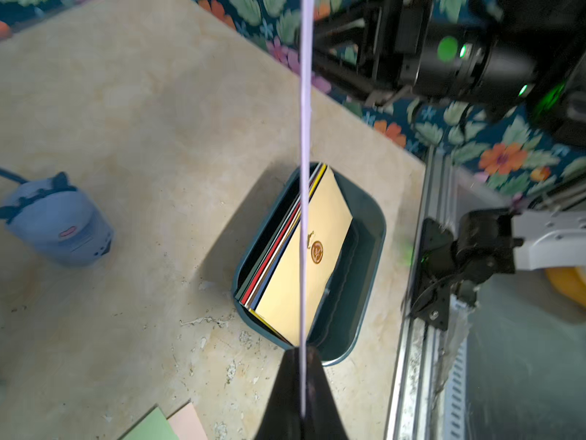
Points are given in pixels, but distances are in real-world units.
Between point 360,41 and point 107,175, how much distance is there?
1.138 ft

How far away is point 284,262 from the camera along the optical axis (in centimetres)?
29.1

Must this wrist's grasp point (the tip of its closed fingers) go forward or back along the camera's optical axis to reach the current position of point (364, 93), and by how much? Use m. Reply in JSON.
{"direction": "forward", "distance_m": 0.095}

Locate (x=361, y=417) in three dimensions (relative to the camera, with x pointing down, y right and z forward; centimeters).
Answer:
(4.7, 1.8, 6.1)

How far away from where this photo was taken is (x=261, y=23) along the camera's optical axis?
1.868 feet

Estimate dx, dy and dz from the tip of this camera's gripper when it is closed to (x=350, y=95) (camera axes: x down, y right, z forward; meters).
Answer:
(-0.145, 0.042, 0.101)

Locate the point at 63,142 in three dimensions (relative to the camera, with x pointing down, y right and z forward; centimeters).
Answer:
(-9.7, -30.4, 34.2)

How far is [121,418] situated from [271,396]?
282mm

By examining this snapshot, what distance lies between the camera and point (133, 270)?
307mm

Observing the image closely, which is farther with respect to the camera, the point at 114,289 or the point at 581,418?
the point at 581,418

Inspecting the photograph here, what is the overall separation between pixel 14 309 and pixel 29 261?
0.047m

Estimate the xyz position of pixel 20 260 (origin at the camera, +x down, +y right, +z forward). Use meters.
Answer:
(0.041, -0.293, 0.278)

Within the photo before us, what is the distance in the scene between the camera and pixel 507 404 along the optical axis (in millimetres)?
392

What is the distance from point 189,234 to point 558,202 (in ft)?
2.657

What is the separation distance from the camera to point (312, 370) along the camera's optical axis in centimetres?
7.4

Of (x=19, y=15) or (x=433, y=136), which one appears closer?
(x=19, y=15)

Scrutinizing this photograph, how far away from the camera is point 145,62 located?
43.9 cm

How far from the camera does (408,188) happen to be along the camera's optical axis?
0.535m

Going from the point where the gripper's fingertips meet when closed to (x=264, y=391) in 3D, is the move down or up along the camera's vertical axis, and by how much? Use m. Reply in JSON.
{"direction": "down", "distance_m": 0.144}

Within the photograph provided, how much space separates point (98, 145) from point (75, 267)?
0.163 metres

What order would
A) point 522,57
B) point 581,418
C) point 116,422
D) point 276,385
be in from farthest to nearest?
point 581,418
point 116,422
point 522,57
point 276,385

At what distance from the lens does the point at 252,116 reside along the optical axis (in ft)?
1.543

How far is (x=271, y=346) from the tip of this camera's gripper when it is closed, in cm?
25.1

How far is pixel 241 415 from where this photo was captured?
0.282m

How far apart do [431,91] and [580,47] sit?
0.292 feet

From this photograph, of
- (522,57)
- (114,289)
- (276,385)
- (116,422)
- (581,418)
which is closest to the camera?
(276,385)

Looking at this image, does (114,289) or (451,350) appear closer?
(114,289)
